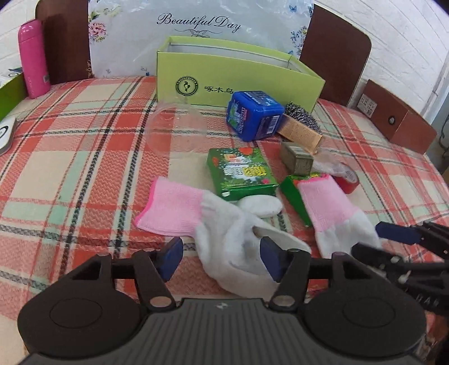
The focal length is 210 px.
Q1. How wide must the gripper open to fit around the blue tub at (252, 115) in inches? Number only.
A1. 3.1

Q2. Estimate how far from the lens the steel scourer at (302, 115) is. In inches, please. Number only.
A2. 11.9

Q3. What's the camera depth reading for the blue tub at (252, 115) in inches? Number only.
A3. 9.8

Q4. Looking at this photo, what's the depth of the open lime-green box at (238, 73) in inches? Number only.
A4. 11.2

